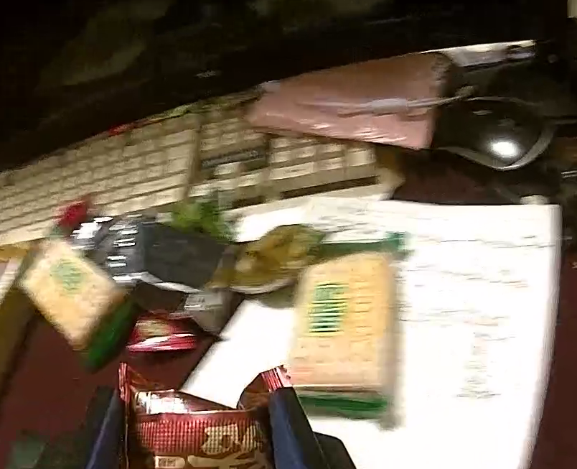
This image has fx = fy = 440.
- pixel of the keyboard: (143, 171)
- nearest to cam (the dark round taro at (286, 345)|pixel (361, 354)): Not in this picture.
